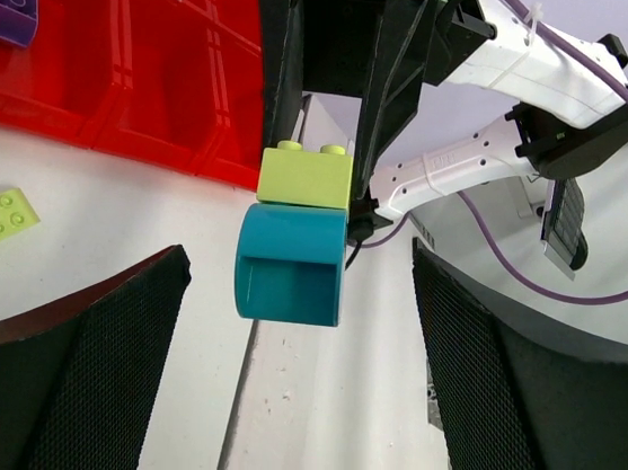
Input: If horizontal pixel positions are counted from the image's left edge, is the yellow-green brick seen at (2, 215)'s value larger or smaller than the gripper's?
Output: smaller
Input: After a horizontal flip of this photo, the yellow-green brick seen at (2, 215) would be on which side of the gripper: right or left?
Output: right
